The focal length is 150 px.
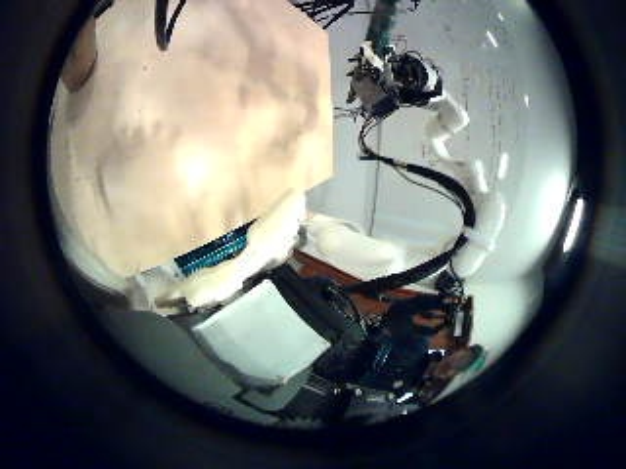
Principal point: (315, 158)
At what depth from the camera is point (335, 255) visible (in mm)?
293

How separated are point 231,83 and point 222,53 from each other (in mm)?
80

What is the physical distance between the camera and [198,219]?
26.7 cm

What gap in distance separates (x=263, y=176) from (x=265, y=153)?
70 mm

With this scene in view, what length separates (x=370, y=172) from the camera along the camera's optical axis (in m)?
1.135

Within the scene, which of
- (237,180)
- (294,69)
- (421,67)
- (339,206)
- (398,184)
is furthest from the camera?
(339,206)

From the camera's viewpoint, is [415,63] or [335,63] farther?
[335,63]

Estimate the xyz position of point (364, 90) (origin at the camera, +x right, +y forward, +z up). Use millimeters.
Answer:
(84, 230, 114)

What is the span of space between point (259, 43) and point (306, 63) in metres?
0.227

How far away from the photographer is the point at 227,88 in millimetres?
304

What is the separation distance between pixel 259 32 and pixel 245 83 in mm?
178

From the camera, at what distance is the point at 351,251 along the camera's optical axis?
280 mm

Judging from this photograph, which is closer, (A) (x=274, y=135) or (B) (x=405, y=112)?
(A) (x=274, y=135)

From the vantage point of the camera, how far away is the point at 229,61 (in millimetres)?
290

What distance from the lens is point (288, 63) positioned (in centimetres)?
45.4

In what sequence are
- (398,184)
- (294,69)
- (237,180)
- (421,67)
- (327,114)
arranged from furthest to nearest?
1. (398,184)
2. (327,114)
3. (294,69)
4. (237,180)
5. (421,67)

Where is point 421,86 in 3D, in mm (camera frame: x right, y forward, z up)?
(219, 243, 147)

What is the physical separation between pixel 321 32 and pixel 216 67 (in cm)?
58.4

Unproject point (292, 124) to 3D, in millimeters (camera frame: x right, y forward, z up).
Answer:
(-80, 510, 121)

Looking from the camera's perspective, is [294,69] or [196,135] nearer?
[196,135]

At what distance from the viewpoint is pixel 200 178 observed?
0.273 m

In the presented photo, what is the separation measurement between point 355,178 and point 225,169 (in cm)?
106.9

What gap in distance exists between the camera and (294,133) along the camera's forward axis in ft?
1.713
